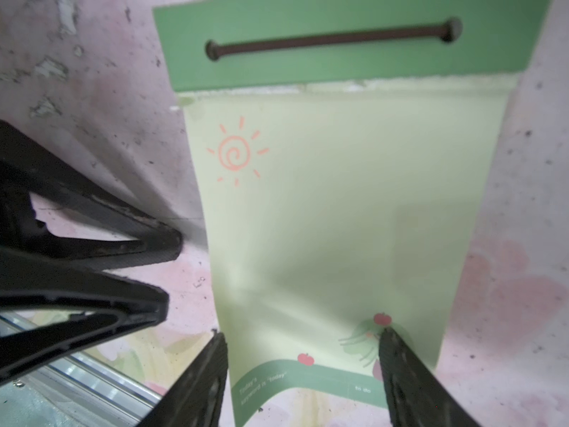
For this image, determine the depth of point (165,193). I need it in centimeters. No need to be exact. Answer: 11 cm
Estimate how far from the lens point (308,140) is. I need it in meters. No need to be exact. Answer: 0.07 m
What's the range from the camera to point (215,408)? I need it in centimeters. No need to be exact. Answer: 9 cm
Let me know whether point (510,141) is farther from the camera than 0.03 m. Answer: yes
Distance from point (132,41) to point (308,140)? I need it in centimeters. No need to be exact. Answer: 7 cm
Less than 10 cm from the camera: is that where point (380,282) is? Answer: yes
